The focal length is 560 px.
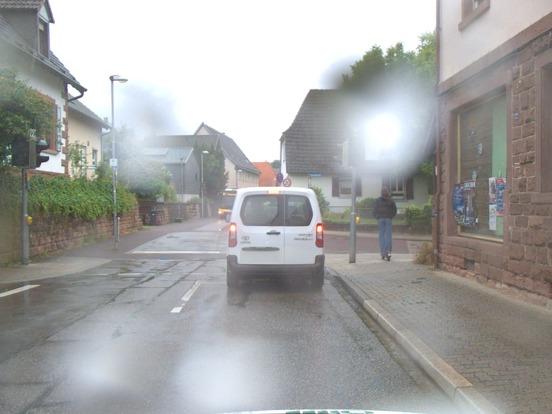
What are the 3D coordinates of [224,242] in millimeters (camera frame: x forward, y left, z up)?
(9670, 894, -585)

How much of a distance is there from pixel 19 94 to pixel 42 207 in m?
4.48

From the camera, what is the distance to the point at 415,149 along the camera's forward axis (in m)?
37.3

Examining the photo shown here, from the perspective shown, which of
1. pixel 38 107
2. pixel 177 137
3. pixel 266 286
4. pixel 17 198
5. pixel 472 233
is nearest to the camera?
pixel 266 286

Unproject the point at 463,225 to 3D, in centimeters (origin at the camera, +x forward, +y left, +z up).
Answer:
(1112, -380, -35)

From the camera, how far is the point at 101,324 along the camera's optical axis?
23.3 feet

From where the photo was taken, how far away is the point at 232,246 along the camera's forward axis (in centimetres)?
970

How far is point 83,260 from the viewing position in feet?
51.2

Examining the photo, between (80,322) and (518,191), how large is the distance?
6.45 meters

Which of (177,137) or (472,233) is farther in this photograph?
(177,137)

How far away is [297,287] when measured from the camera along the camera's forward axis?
385 inches

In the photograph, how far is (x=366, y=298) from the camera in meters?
8.65

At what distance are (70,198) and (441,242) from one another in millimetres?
12120

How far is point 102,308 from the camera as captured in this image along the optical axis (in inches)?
324

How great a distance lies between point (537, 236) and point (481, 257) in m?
2.03

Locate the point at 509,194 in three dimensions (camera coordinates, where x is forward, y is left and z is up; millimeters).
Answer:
(8419, -3590, 192)

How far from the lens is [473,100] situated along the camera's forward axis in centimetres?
1004

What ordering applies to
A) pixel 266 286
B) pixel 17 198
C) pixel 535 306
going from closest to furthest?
pixel 535 306, pixel 266 286, pixel 17 198

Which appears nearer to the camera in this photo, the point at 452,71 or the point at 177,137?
the point at 452,71

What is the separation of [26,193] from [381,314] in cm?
1035

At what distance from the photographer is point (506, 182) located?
29.3ft

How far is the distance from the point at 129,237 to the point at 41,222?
675 centimetres

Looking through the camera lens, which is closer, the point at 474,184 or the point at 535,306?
the point at 535,306
